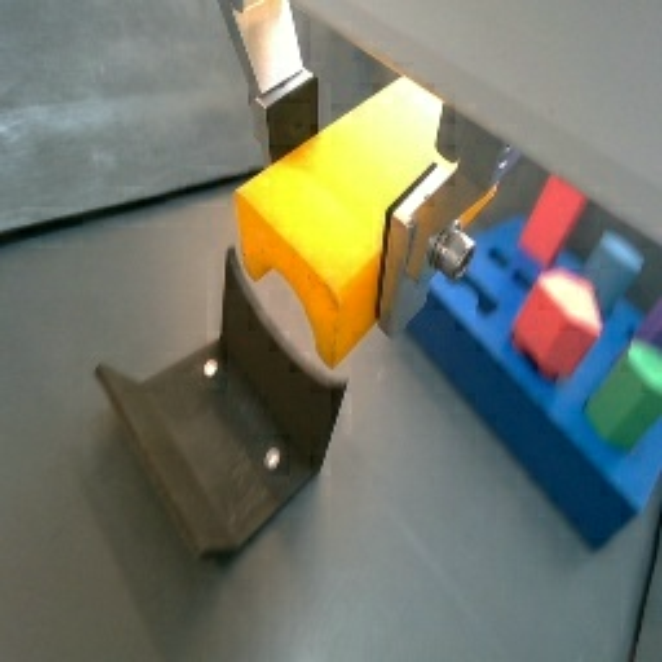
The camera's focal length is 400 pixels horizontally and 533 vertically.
Tell me: pixel [386, 596] or pixel [552, 360], which is nearer the camera? Pixel [386, 596]
Which sits in front relative to the camera, pixel [466, 309] or pixel [55, 598]? Pixel [55, 598]
What's the range from the camera to pixel [24, 389]? Around 10.9 inches
how far away is pixel [228, 153] from the camera in this shot Around 19.2 inches
Find the distance between pixel [68, 146] and the camera. Around 14.9 inches
need distance pixel [24, 389] to pixel [228, 153] Around 11.8 inches
distance from pixel [552, 360] to pixel [55, 598]? Around 14.3 inches
